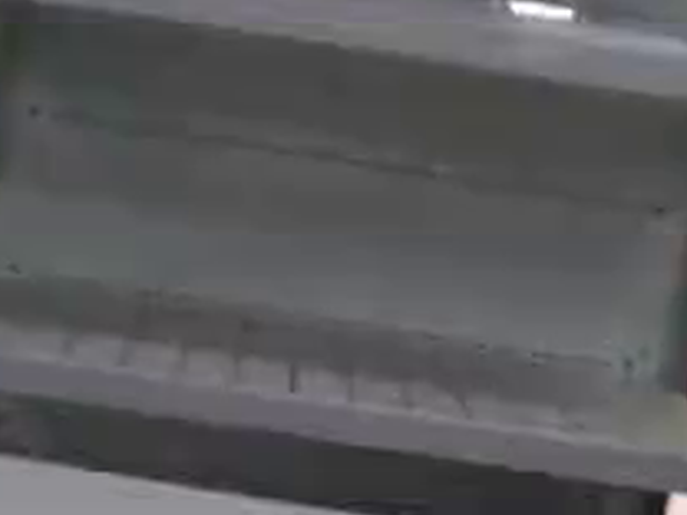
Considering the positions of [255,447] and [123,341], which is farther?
[255,447]

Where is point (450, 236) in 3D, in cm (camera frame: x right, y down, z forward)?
(13.0, -2.3, 139.2)

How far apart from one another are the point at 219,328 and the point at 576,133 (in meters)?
0.50

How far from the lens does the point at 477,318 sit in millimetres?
1405

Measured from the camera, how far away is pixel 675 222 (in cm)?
140.9

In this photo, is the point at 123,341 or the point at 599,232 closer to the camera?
the point at 123,341

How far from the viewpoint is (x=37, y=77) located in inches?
52.94

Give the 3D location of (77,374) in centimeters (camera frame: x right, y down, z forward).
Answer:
(-25.6, 11.3, 102.2)

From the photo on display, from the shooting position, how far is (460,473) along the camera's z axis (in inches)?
54.75

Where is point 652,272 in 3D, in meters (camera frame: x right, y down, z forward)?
(0.382, 0.023, 1.412)

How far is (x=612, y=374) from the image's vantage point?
140.2cm

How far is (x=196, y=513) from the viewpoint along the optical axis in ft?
1.73

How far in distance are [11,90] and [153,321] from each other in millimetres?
350

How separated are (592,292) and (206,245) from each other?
490 mm

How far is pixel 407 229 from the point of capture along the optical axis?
138.8 cm

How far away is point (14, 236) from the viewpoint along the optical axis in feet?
4.45

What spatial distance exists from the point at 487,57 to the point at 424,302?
0.45 metres

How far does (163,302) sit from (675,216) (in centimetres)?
64.5

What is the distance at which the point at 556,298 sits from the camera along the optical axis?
4.620ft

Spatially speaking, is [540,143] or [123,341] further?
[540,143]

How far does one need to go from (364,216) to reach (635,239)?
1.111 feet
